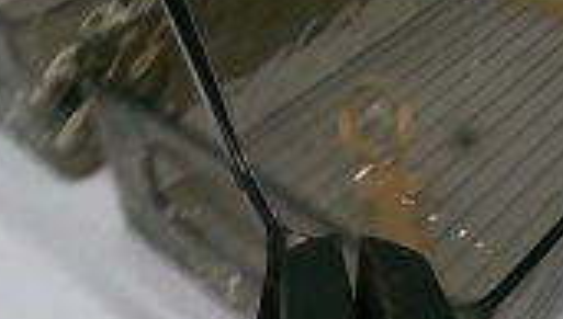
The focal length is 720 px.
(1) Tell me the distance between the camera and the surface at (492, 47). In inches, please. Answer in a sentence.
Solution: Seen from the camera, the surface at (492, 47) lies at a depth of 14.2 inches.
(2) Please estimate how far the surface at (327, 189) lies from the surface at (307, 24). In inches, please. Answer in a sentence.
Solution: The distance separating the surface at (327, 189) and the surface at (307, 24) is roughly 3.0 inches.
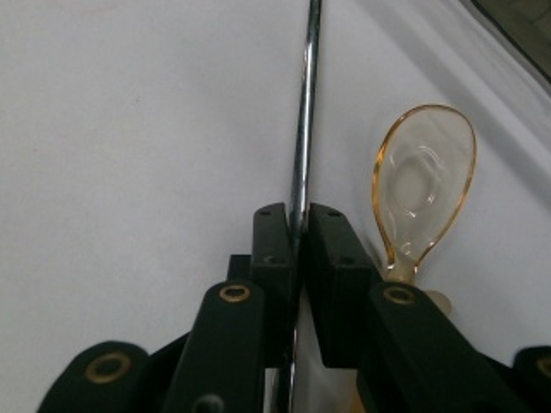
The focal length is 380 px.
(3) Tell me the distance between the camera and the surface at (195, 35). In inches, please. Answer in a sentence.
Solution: Seen from the camera, the surface at (195, 35) lies at a depth of 5.0 inches.
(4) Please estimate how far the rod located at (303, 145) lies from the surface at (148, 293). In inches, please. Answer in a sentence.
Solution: The distance separating the rod located at (303, 145) and the surface at (148, 293) is roughly 2.5 inches.
